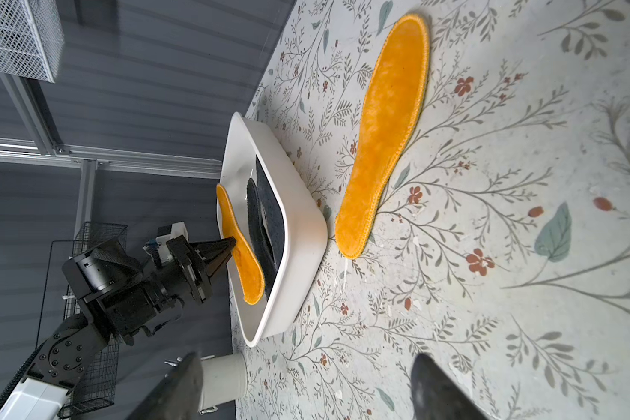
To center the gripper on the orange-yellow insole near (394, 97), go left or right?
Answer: right
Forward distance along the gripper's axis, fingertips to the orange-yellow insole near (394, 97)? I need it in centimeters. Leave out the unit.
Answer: 23
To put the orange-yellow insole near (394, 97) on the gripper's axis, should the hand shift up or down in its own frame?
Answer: up
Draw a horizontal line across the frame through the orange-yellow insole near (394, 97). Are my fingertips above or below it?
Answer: below
